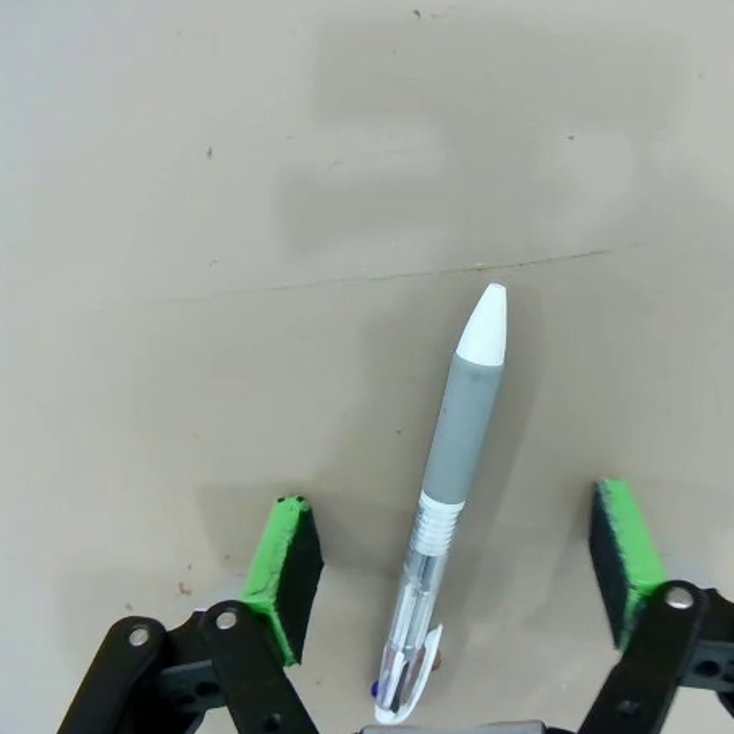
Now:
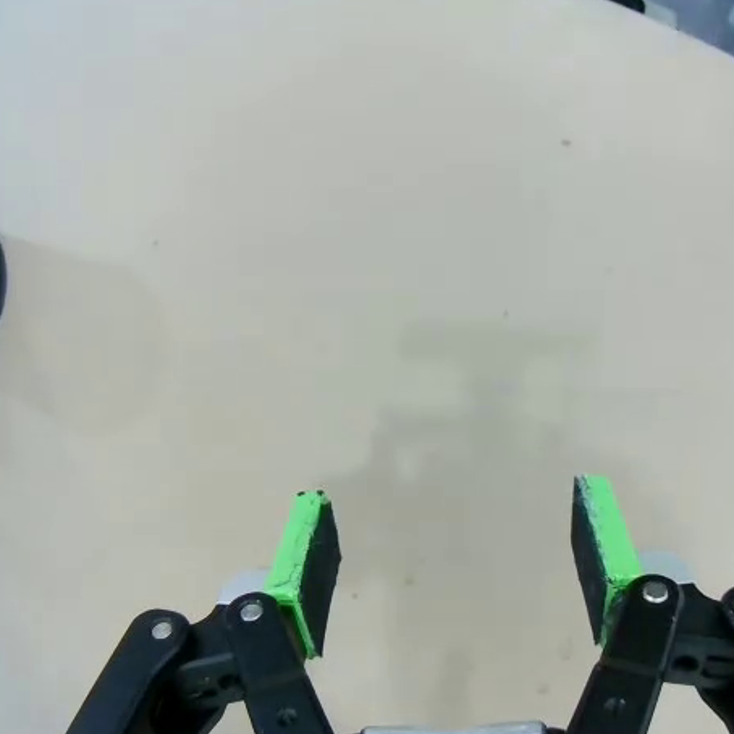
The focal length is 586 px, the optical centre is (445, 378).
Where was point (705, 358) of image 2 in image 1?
[653, 186]
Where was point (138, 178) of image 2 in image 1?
out of view
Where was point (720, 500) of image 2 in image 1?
[685, 444]
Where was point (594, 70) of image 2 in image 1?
out of view
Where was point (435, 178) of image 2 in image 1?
out of view
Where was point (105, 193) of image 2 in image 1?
out of view
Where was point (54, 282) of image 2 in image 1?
out of view
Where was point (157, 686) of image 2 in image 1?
on the gripper
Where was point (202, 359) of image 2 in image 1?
out of view
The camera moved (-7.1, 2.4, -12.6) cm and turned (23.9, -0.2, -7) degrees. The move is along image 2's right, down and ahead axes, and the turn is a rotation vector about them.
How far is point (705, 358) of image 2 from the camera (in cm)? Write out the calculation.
Same point in image 1: (653, 186)
Lens distortion: too large to triangulate
Depth ≈ 24.8 cm
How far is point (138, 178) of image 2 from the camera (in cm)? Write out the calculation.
Same point in image 1: out of view, so can't triangulate
Depth ≈ 24.7 cm
